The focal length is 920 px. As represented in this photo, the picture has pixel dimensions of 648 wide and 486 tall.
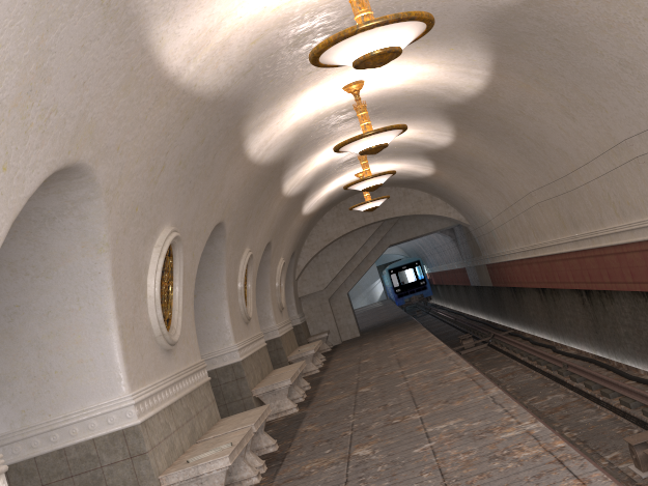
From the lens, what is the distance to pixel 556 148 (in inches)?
508

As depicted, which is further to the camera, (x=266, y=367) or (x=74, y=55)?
(x=266, y=367)

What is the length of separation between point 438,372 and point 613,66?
5530 mm

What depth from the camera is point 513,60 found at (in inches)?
410

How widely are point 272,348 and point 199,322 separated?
240 inches

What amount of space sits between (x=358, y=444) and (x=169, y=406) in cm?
191

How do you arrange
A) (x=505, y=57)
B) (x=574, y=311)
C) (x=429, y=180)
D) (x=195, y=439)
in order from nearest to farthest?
(x=195, y=439)
(x=505, y=57)
(x=574, y=311)
(x=429, y=180)

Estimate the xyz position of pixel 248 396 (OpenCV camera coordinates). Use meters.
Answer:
(-1.10, 2.25, 13.58)

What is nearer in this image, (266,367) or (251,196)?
(251,196)

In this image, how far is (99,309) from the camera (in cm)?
759

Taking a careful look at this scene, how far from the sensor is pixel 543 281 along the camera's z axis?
738 inches

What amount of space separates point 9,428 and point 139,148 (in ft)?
8.31

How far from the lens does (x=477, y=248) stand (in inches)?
1086

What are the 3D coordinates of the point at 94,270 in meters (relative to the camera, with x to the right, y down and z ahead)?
(-1.83, 0.22, 7.45)

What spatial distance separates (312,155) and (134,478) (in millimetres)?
8948

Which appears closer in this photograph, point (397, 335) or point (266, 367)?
point (266, 367)

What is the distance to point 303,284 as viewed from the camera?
88.8 feet

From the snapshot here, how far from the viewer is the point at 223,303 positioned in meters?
13.6

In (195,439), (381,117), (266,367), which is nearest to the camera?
(195,439)

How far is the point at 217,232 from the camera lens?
12.7 m

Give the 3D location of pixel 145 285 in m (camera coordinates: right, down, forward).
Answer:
(-1.66, 0.39, 8.65)

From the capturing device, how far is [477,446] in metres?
7.34

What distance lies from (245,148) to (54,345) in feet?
14.0
